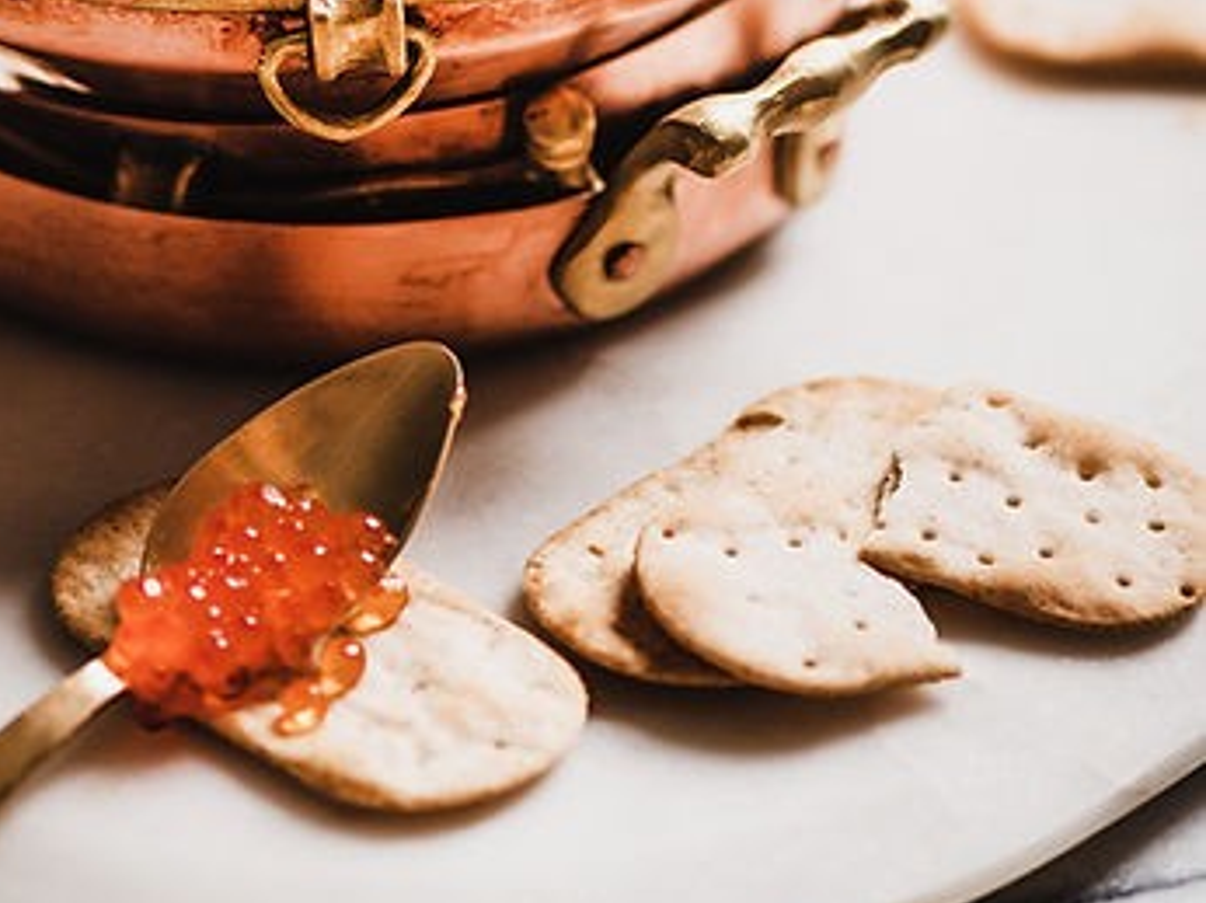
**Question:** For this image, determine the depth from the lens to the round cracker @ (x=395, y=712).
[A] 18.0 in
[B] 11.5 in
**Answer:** A

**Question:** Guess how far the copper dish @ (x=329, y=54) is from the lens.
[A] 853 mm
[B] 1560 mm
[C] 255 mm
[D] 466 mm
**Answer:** D

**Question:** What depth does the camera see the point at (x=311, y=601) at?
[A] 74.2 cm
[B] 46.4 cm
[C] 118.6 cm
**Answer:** B

